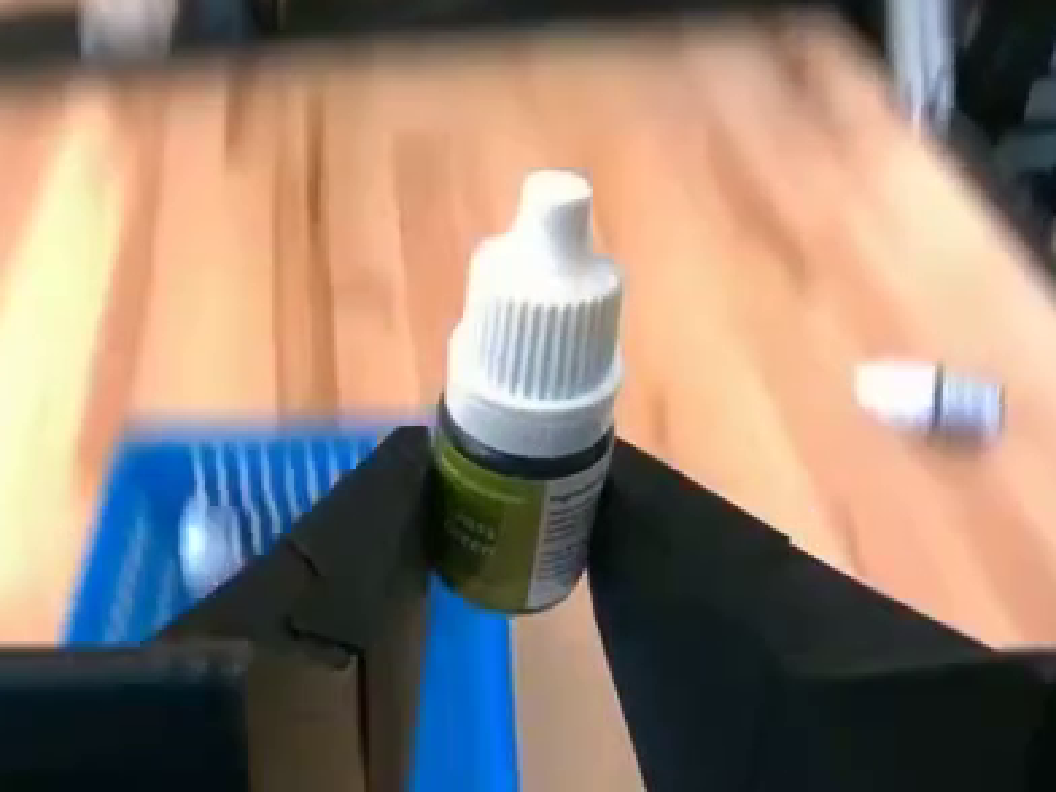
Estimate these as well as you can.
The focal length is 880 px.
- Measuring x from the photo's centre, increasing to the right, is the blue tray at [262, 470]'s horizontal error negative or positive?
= negative
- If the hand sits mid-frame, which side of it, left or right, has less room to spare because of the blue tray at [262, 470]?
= left
